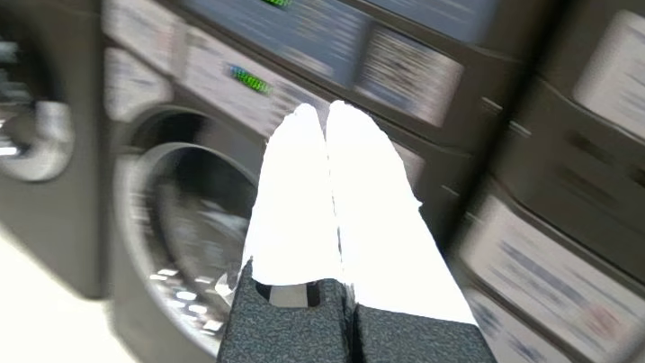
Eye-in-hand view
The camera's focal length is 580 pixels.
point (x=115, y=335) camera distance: 55.8 inches.
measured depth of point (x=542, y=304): 27.0 inches.
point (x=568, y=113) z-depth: 22.9 inches.
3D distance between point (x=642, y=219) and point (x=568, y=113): 4.7 inches.
